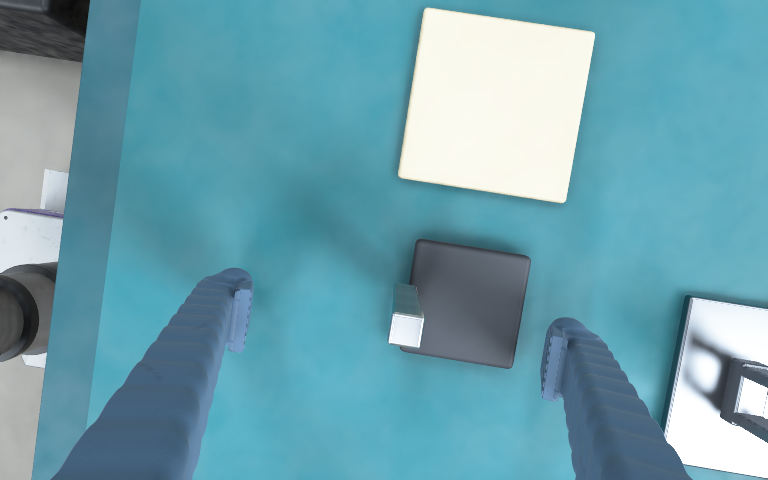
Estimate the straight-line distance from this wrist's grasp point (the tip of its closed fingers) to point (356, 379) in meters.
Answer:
0.061

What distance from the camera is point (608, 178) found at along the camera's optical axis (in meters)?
0.317

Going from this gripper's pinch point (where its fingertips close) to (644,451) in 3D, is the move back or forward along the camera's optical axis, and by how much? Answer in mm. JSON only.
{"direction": "back", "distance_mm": 173}

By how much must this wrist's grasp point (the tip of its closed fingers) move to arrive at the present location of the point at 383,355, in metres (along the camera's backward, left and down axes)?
(-0.030, 0.008, 0.027)

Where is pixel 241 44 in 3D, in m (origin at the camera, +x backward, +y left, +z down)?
(-0.320, 0.102, -0.140)

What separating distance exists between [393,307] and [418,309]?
0.013 meters

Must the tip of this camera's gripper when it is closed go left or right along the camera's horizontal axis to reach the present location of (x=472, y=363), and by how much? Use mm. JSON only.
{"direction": "right", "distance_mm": 56}

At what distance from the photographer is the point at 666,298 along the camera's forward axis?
0.319 metres

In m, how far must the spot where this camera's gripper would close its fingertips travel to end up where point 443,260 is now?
0.055

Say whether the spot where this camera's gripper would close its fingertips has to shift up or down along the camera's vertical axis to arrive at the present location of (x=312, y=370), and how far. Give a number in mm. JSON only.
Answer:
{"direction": "down", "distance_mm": 38}

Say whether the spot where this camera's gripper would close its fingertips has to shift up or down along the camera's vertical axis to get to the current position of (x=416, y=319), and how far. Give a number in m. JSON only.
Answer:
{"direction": "up", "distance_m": 0.021}

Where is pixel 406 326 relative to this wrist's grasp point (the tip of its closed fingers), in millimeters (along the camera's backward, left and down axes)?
(91, -2, -18)

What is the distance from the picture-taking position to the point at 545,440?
32.6cm

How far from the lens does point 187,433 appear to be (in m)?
0.107

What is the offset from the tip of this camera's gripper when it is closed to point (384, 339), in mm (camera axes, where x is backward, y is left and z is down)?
(-29, 8, 15)

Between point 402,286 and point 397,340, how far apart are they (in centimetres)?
8.6

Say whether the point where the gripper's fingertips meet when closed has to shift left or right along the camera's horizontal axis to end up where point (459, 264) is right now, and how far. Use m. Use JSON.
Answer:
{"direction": "right", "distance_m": 0.043}

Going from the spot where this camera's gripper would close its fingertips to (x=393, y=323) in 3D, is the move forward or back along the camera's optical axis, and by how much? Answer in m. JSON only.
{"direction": "back", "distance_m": 0.090}

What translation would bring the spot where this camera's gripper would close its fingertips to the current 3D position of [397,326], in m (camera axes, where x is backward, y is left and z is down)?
(0.091, 0.002, -0.018)
